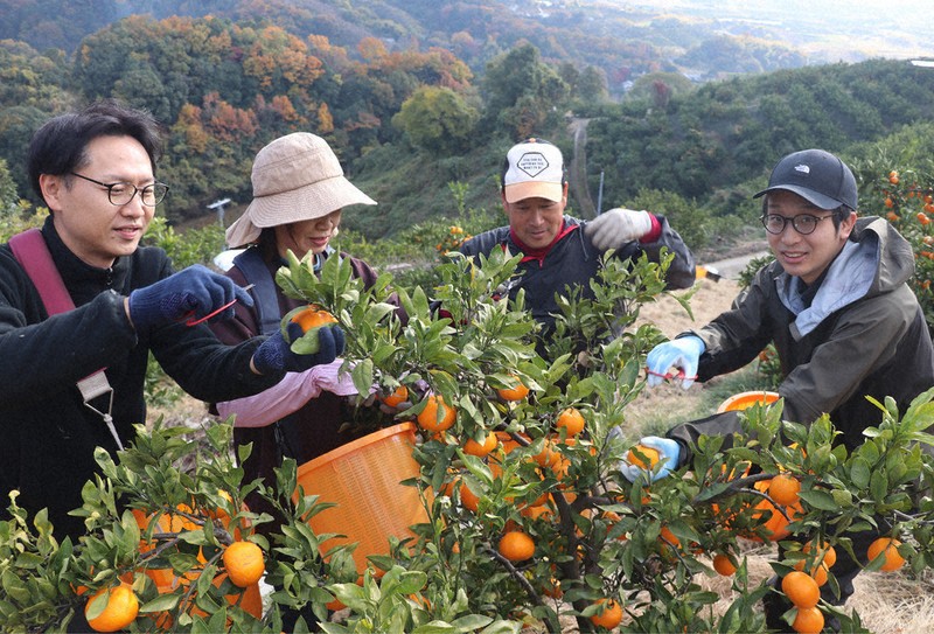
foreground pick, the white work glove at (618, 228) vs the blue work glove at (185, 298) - the blue work glove
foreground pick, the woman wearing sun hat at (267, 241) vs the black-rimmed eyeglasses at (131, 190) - the black-rimmed eyeglasses
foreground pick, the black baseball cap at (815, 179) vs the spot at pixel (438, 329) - the spot at pixel (438, 329)
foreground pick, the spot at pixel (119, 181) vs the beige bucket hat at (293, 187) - the spot at pixel (119, 181)
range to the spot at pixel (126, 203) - 195 cm
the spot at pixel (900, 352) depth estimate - 219 cm
